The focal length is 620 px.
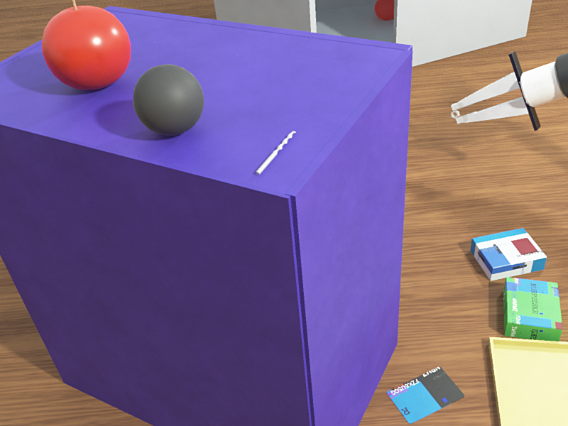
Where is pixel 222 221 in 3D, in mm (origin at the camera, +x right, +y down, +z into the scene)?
(-48, 6, 480)

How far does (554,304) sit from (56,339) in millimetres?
678

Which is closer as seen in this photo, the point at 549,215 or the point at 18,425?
the point at 18,425

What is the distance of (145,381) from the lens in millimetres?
731

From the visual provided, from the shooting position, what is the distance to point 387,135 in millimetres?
591

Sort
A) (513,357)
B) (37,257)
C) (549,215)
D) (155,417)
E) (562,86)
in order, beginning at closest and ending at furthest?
1. (37,257)
2. (155,417)
3. (513,357)
4. (562,86)
5. (549,215)

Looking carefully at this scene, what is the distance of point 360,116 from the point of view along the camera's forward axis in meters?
0.51

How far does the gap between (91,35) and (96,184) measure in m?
0.13

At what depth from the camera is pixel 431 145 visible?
4.133 feet

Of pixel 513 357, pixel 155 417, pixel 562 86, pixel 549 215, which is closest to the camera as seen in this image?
pixel 155 417

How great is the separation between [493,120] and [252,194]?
1008 mm

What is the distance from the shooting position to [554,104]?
1.35 meters

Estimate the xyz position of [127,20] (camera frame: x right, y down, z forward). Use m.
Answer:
(-0.184, -0.226, 0.725)

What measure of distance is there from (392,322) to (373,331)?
0.286 ft

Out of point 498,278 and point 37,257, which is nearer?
point 37,257

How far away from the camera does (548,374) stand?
0.81m

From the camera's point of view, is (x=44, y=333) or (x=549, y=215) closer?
(x=44, y=333)

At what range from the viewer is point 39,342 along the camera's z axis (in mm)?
929

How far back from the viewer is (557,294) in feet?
2.89

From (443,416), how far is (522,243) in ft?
1.10

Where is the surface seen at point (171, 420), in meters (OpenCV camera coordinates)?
(-0.140, 0.258, 0.763)

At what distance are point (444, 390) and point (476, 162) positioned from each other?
1.778 feet

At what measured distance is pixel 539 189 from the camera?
3.672 ft
